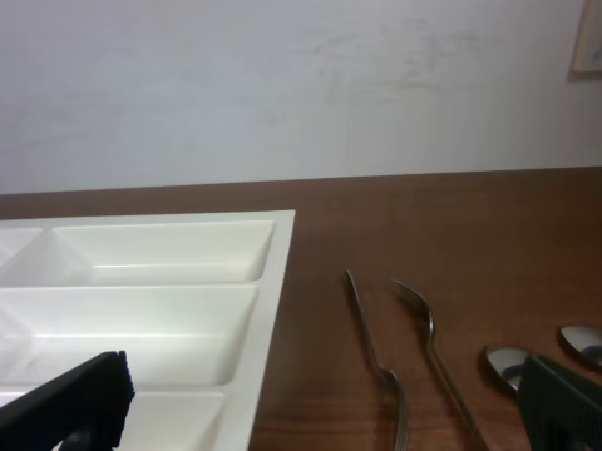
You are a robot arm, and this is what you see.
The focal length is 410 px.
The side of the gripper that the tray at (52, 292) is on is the left.
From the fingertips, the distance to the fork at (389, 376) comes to 0.220 m.
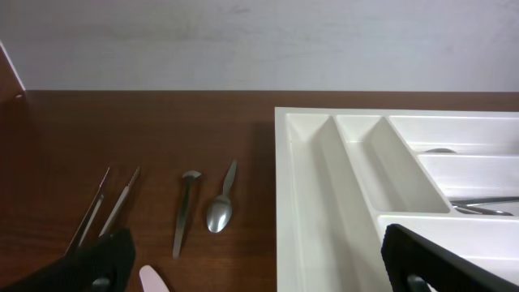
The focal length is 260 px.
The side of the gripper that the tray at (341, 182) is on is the right.
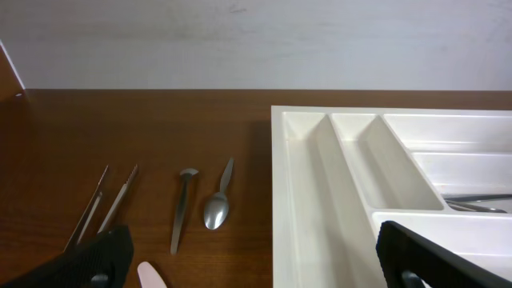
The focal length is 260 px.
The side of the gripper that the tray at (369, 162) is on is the right.
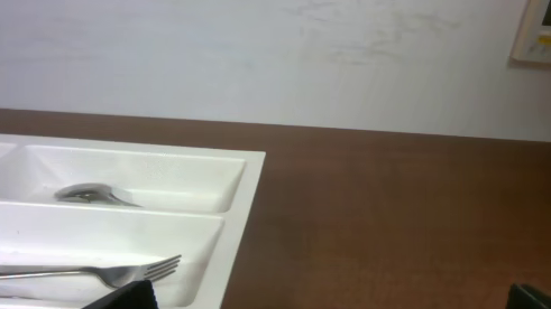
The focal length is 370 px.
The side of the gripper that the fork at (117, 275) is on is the left.
